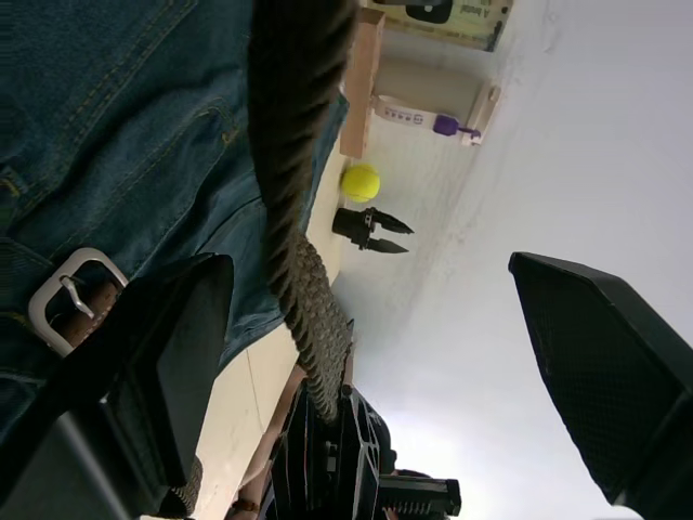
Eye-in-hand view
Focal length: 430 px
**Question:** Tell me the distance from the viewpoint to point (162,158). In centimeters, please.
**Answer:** about 19.4 cm

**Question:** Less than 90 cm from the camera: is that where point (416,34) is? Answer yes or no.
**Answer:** yes

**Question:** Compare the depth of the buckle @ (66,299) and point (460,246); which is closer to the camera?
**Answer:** the buckle @ (66,299)

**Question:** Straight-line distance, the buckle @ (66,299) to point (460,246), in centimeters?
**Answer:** about 72.4 cm

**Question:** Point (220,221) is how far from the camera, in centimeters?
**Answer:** about 27.1 cm

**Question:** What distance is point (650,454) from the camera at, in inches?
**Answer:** about 2.4 in

